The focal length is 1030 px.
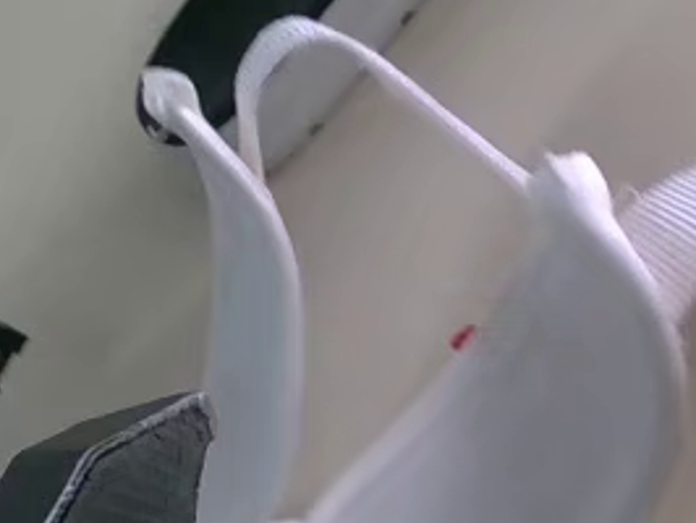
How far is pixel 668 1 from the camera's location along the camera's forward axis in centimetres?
25.1

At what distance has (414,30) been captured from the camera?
32.8cm

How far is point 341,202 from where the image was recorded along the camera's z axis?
323 mm

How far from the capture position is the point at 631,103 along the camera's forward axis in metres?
0.239

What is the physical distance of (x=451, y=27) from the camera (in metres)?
0.315

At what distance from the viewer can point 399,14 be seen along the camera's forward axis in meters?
0.340

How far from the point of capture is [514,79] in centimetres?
27.9

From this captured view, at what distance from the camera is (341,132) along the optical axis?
1.130ft
